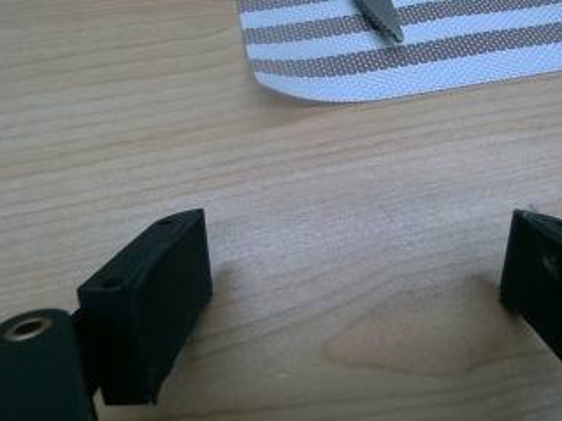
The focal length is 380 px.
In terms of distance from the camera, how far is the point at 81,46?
158mm

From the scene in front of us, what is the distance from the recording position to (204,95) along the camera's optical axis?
14.0 cm

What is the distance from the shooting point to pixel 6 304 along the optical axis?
0.360 feet

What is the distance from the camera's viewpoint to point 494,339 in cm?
9.2

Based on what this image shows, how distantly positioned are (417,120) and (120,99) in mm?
106

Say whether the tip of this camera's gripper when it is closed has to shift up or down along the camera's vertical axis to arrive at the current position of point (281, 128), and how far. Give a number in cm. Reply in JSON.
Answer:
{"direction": "up", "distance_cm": 3.5}

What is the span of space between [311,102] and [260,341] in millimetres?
82

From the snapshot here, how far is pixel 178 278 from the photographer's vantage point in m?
0.08

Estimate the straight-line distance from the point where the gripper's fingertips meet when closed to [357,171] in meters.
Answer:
0.02

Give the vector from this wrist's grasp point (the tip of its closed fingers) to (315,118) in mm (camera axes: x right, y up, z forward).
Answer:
(-9, 40, 19)

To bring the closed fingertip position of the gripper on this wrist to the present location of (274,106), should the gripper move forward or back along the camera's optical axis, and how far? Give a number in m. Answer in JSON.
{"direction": "forward", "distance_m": 0.023}

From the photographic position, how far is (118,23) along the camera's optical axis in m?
0.16

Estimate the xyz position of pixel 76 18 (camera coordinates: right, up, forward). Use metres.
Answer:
(-0.085, 0.080, 0.167)

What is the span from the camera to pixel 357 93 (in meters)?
0.13

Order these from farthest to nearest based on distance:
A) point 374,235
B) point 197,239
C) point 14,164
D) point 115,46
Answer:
point 115,46, point 14,164, point 374,235, point 197,239

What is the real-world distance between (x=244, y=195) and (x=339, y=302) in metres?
0.04

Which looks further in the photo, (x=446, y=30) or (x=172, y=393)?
(x=446, y=30)

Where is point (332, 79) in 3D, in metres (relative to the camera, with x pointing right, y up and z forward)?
(0.019, 0.048, 0.138)

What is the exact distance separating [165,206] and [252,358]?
0.05m

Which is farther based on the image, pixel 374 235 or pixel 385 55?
pixel 385 55

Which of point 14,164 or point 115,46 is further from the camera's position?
point 115,46

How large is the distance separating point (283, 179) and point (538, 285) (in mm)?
75

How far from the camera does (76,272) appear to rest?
0.368 ft

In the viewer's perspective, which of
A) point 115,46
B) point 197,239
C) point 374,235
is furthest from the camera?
point 115,46

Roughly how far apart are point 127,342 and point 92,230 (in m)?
0.06

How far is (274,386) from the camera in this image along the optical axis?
93mm

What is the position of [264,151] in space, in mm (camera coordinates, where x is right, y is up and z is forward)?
(-5, 19, 126)
